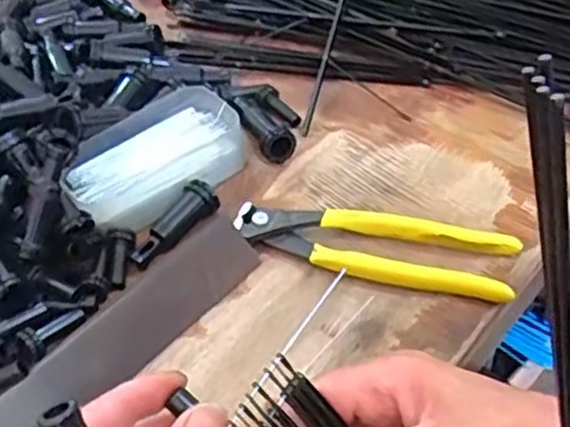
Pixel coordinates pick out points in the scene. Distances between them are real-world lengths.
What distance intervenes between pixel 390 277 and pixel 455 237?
47 mm

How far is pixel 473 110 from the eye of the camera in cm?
51.9

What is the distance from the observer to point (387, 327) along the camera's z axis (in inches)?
15.70

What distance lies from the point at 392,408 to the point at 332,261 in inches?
6.12

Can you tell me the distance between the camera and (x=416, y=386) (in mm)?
275

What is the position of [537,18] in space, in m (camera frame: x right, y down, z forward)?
(0.183, -0.141, 0.529)

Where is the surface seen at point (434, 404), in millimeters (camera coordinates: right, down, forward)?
(56, 72, 268)

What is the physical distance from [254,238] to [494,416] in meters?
0.22

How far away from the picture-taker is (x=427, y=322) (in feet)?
1.31

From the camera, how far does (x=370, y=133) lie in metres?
0.52

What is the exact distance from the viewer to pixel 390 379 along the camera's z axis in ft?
0.92

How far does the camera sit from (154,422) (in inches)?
10.70

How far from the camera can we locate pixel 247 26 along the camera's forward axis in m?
0.62

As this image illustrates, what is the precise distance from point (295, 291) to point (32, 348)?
14.9 centimetres

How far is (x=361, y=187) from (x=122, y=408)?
10.41 inches

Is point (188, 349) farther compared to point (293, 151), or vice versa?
point (293, 151)

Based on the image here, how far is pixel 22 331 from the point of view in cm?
38.9

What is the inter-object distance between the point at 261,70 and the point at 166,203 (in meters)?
0.17

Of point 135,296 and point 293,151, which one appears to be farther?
point 293,151

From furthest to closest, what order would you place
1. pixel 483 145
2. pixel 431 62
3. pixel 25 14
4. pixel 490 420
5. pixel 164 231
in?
pixel 25 14, pixel 431 62, pixel 483 145, pixel 164 231, pixel 490 420

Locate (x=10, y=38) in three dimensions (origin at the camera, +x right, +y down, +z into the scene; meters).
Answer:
(-0.218, -0.139, 0.589)

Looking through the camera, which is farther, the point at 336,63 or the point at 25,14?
the point at 25,14

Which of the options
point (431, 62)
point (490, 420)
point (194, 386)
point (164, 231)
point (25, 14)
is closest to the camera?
point (490, 420)
